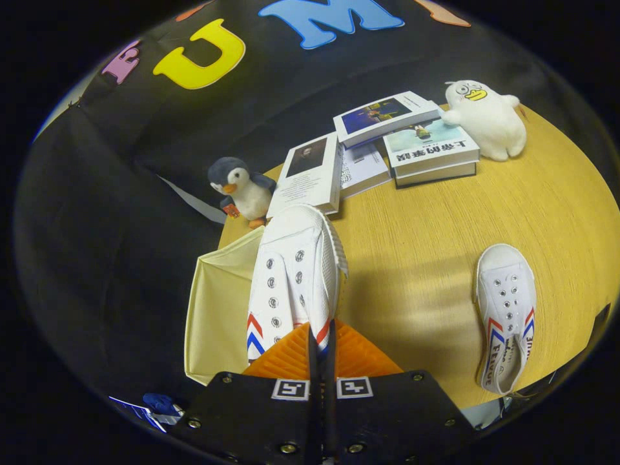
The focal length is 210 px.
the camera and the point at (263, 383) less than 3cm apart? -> no
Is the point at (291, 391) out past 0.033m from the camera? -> yes
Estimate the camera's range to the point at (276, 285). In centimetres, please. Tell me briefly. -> In camera coordinates, the point at (276, 285) has a depth of 15.3cm.
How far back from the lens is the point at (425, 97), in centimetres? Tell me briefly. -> The camera sees the point at (425, 97) at a depth of 48.3cm.
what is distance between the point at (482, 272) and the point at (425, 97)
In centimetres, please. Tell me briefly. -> Going straight from the point at (482, 272) to the point at (425, 97) covers 66.0cm.
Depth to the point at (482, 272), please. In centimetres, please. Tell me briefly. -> Looking through the camera, the point at (482, 272) is about 20.5cm away.
